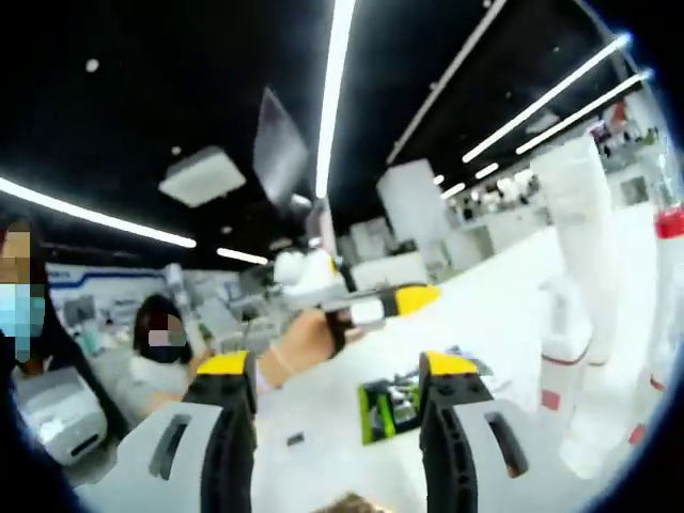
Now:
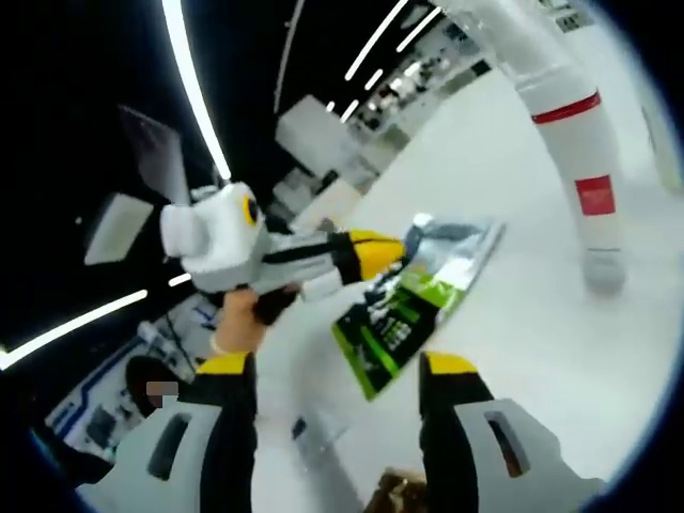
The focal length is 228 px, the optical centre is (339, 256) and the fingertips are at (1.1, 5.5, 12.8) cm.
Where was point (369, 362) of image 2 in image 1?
[376, 422]
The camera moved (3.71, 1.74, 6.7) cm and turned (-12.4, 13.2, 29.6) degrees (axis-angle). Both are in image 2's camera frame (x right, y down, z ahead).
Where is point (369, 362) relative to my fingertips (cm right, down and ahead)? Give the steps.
Same point in image 1: (376, 422)
Lens distortion: too large to triangulate
Depth ≈ 15.8 cm
Right of the camera ≈ 2.3 cm
Down from the camera ≈ 8.1 cm
Offset = (right, down, depth) - fingertips = (2.3, 8.1, 15.8) - (1.1, 5.5, 12.8) = (1.2, 2.6, 3.0) cm
Would the fingertips close on that exact spot? no
